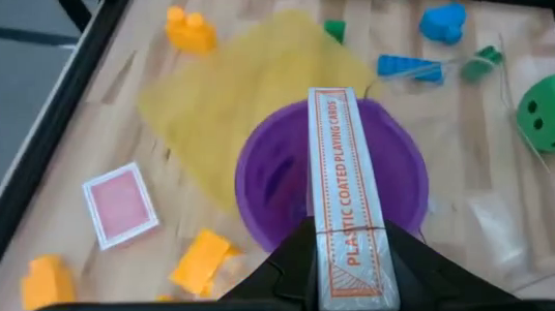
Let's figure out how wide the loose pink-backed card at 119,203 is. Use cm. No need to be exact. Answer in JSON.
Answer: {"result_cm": 7}
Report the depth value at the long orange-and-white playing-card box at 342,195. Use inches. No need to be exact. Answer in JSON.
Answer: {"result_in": 4}
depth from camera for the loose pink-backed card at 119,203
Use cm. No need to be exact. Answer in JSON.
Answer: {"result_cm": 40}
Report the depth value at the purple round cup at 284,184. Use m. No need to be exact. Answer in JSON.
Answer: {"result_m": 0.39}
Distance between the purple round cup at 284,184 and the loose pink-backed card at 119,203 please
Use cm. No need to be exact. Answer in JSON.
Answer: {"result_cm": 20}
